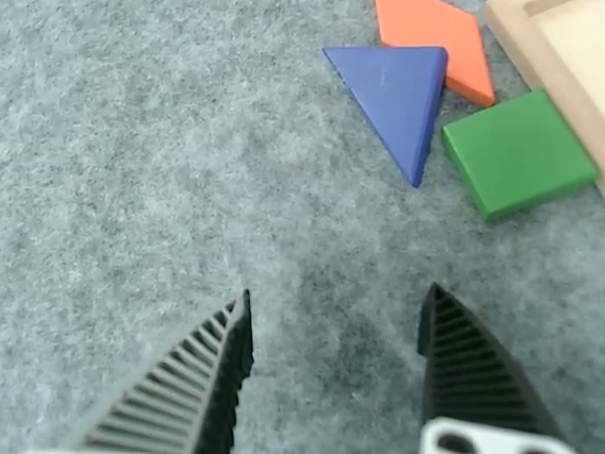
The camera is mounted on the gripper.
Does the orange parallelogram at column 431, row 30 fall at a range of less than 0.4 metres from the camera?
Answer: Yes
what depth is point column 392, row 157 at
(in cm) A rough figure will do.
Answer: 17 centimetres
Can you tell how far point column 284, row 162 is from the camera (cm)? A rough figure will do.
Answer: 18 centimetres
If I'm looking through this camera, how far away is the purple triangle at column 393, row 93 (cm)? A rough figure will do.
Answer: 17 centimetres
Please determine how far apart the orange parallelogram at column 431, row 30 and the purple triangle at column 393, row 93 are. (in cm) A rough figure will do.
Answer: 3 centimetres
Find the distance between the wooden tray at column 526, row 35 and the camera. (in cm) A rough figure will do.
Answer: 17 centimetres
